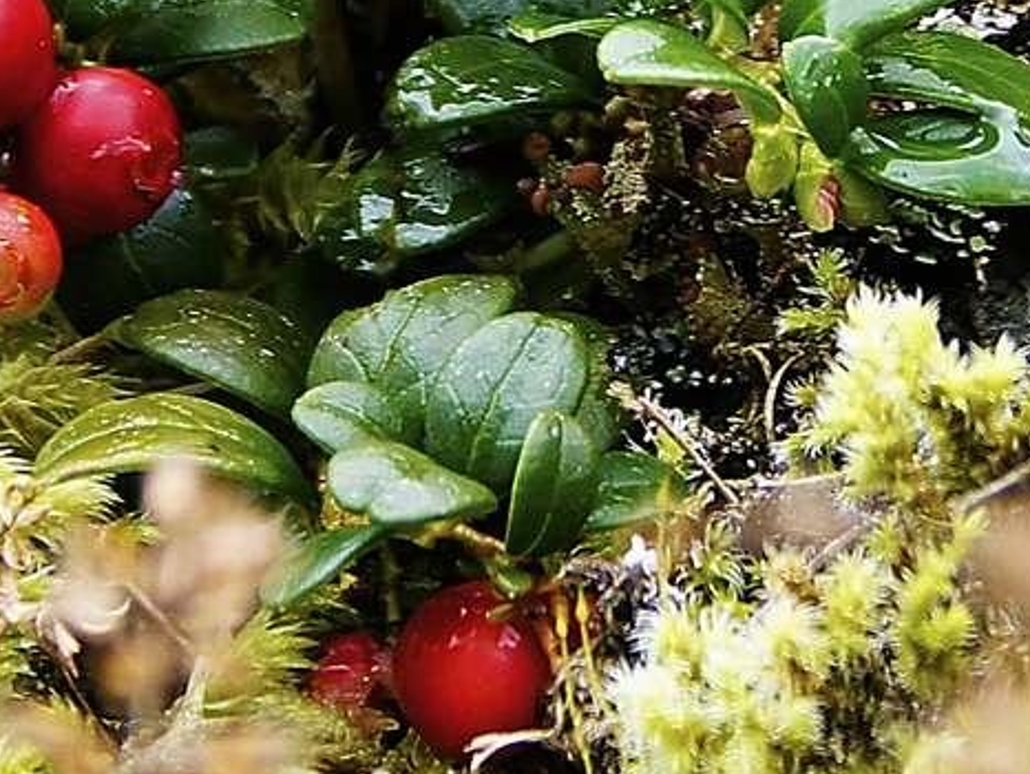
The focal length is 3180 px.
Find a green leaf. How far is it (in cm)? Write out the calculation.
Pixel: (173, 441)
Opposite edges: (51, 438), (297, 458)
Apparent span = sqrt((297 - 51)^2 + (458 - 438)^2) = 247 px
Actual span ≈ 1.1 cm
Depth = focal length * actual span / apparent span = 3180 * 1.1 / 247 = 14.2 cm
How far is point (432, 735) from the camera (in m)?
0.14
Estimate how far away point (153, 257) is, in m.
0.15
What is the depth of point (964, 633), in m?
0.12
